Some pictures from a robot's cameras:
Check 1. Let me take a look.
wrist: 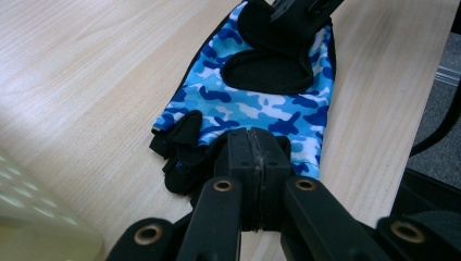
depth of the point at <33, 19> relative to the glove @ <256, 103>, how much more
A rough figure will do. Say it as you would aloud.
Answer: eighty-four millimetres
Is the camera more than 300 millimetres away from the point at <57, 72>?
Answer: no
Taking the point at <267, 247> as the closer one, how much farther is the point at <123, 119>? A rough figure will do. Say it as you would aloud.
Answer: forty-three millimetres
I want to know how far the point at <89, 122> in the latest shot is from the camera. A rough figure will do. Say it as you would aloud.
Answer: one hundred fifty-seven millimetres
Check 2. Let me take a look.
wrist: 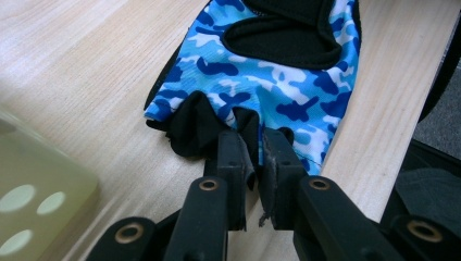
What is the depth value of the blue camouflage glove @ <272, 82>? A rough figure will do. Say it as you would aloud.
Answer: ninety-two millimetres
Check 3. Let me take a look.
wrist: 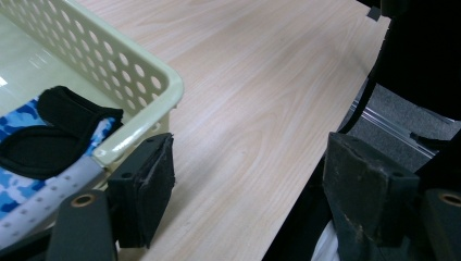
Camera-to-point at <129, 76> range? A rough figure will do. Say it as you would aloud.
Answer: one hundred sixty-eight millimetres
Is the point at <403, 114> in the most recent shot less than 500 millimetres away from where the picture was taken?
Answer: no
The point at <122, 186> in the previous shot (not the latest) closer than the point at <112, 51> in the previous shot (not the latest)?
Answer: yes
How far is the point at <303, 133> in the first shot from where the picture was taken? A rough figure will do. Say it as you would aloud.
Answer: one hundred twenty-six millimetres
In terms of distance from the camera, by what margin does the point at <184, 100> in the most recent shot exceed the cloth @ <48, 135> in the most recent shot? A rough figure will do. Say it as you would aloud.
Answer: seventy millimetres
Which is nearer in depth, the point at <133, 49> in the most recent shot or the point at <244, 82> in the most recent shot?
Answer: the point at <133, 49> in the most recent shot
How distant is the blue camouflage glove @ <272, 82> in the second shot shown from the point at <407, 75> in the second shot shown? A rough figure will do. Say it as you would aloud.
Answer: ninety-three millimetres
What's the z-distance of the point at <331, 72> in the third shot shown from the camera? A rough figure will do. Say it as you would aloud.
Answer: three hundred eight millimetres
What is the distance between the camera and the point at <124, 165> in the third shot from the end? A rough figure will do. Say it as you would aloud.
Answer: one hundred forty millimetres
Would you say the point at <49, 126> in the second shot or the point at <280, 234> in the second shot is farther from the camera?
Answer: the point at <49, 126> in the second shot
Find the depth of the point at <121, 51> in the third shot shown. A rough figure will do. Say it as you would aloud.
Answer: one hundred fifty-five millimetres
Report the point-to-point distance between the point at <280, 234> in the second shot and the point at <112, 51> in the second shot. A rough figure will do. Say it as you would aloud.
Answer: one hundred thirty-six millimetres
